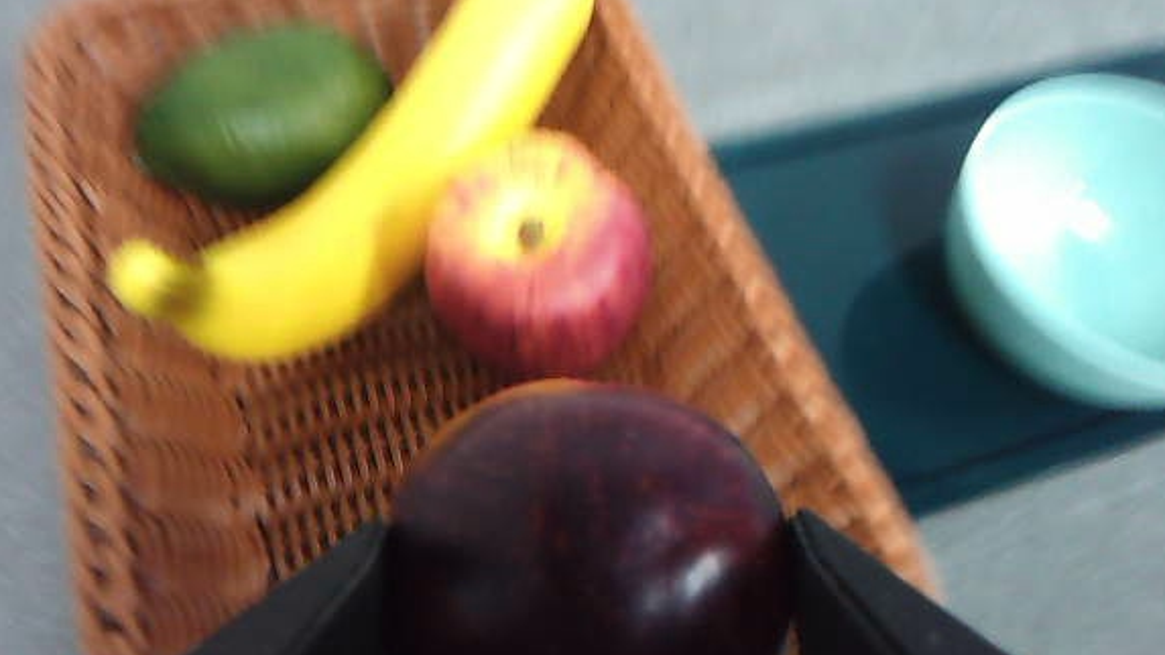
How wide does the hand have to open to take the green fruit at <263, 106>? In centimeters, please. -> Somewhere near 7.5 cm.
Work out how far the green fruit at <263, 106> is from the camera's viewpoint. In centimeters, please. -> It's about 29.5 cm away.
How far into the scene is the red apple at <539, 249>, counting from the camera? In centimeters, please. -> It's 26.3 cm away.
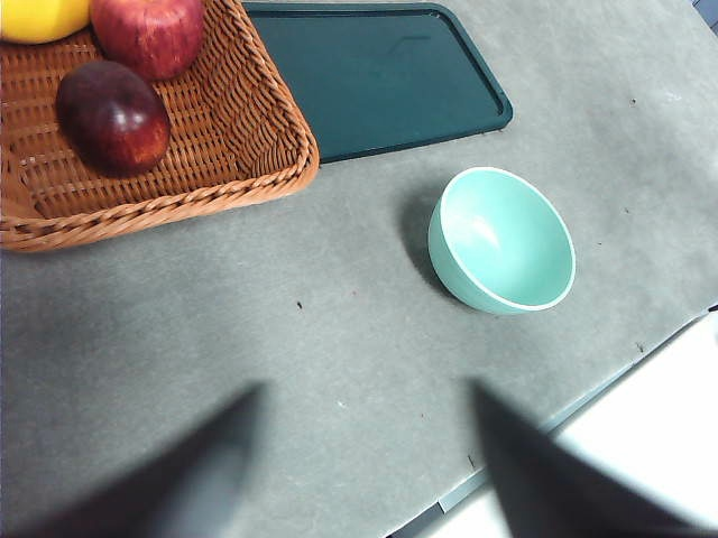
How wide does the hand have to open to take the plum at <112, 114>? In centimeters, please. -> Somewhere near 5.5 cm.
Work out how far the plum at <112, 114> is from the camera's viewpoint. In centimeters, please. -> It's about 28.1 cm away.
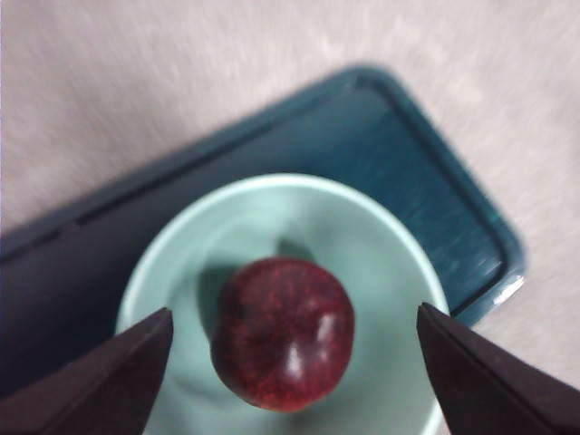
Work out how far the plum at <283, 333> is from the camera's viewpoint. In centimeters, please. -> It's about 14.8 cm away.
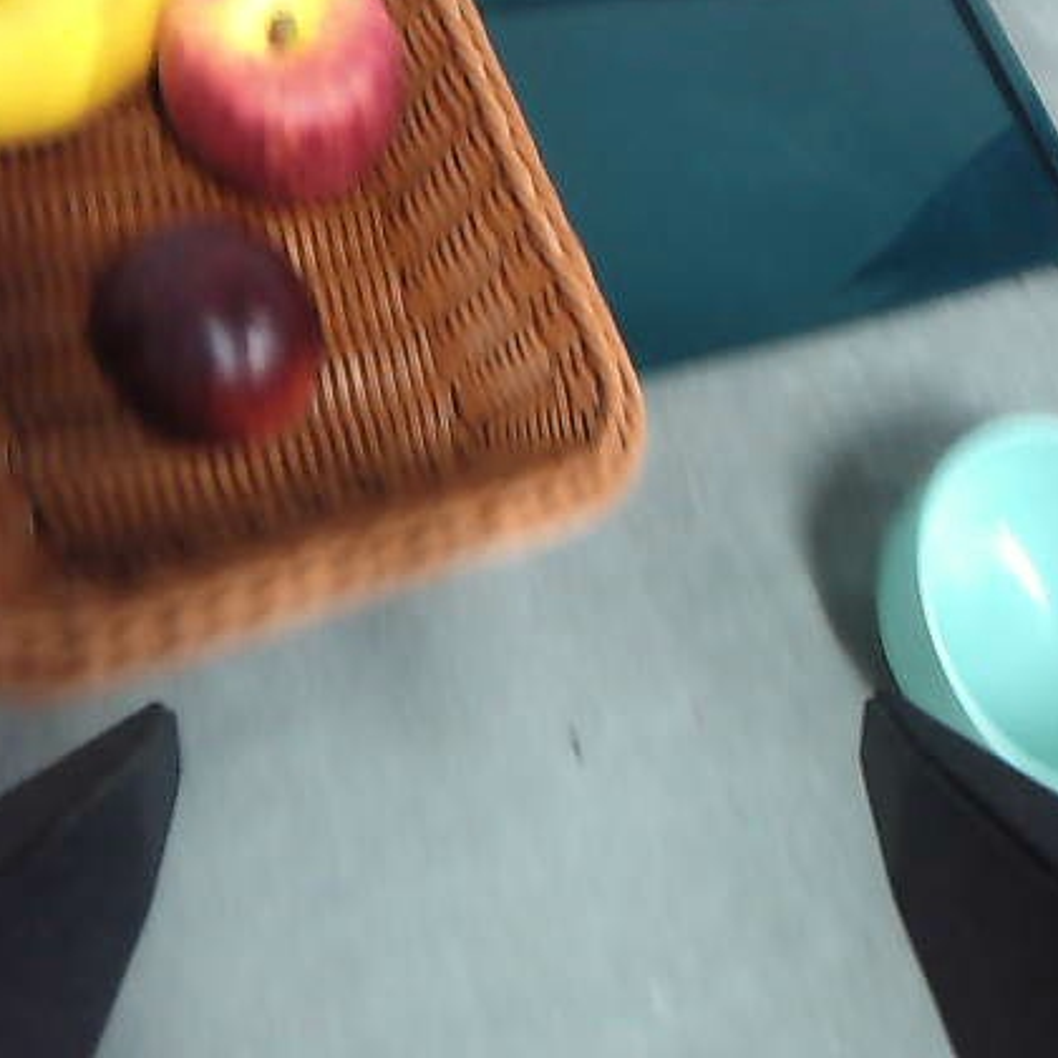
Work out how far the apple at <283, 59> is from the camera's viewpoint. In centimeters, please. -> It's about 31.3 cm away.
